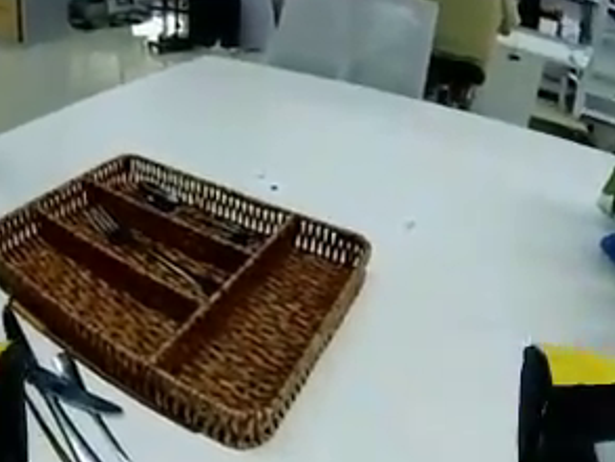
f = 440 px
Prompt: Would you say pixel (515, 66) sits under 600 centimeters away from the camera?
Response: Yes.

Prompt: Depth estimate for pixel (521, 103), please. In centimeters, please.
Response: Around 259.6 centimeters.

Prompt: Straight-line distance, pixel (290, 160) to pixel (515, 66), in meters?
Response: Around 2.403 meters.

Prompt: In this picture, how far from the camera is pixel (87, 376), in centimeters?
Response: Around 33.7 centimeters.

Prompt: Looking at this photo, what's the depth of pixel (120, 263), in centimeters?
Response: Around 40.6 centimeters.

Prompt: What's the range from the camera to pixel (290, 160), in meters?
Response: Around 0.716 meters.

